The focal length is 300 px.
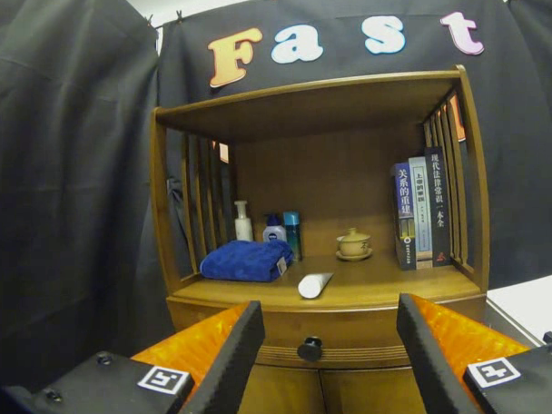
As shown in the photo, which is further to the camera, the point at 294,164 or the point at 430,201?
the point at 294,164

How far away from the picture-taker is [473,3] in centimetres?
82.2

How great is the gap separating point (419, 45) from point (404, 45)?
67 millimetres

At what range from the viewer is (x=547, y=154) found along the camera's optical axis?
2.657ft

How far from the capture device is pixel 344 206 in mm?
906

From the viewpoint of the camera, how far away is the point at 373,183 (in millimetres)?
871

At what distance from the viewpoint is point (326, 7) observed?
40.25 inches

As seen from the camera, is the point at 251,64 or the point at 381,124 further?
the point at 251,64

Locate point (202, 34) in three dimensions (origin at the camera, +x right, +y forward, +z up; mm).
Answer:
(-407, 1211, 947)

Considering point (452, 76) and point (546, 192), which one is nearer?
point (452, 76)

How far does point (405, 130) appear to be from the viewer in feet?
2.687

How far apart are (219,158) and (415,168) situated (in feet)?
1.976

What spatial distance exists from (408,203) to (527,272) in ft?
2.614

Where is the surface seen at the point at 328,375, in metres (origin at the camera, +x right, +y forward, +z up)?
(0.091, 0.539, -0.419)

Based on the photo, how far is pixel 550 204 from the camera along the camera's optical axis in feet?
2.705

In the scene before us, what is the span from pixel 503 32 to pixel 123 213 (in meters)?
1.880

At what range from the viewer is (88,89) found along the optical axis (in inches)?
36.28

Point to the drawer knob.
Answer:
[310, 348]

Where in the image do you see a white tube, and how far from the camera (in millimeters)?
(313, 286), 623 millimeters
